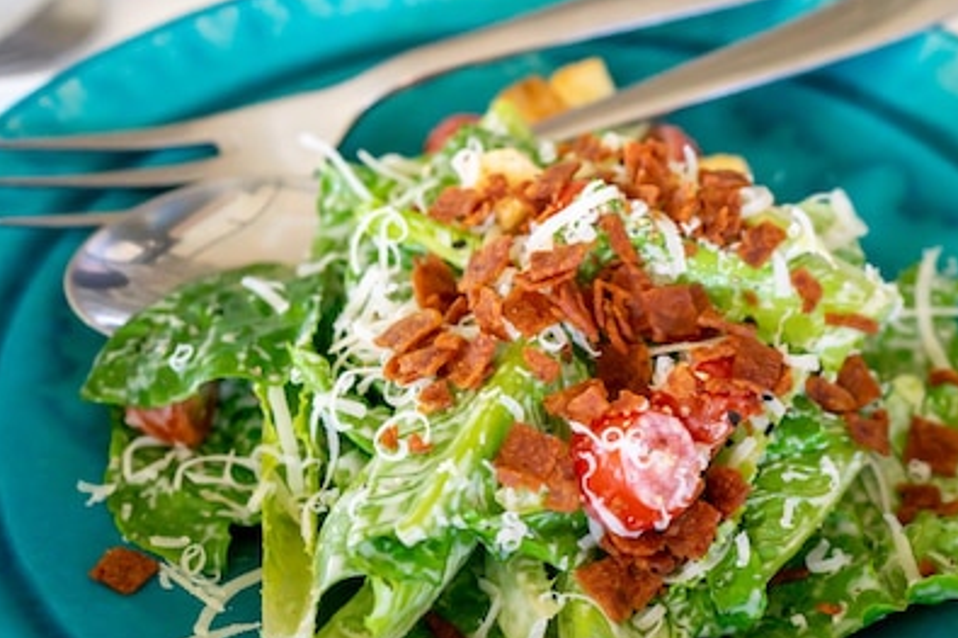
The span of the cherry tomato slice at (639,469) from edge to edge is 24 millimeters.
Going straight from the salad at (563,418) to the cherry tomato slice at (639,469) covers 20 millimeters.
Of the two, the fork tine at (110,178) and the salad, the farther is the fork tine.
